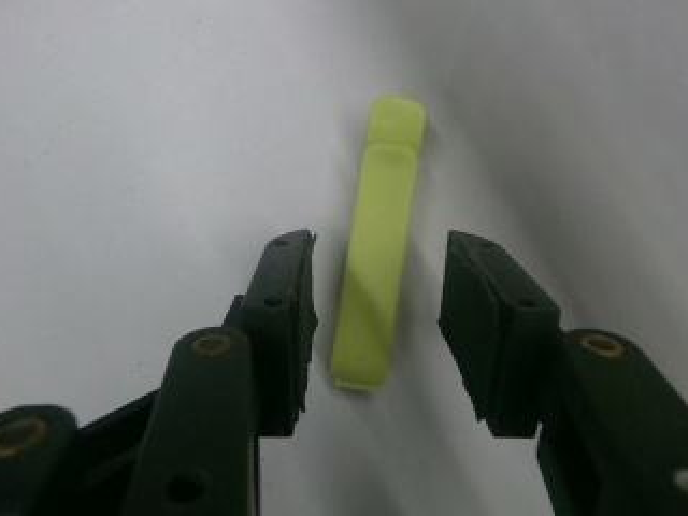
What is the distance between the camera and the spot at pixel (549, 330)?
6.9 cm from the camera.

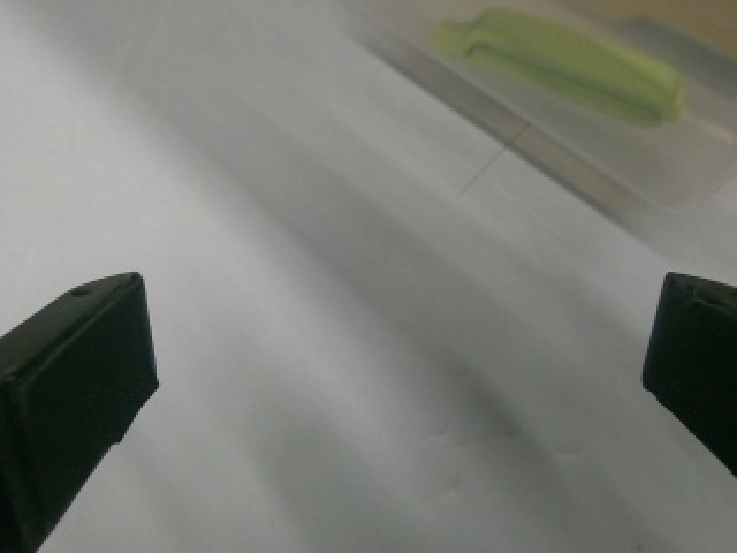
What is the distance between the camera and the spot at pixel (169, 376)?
12.8 cm from the camera.

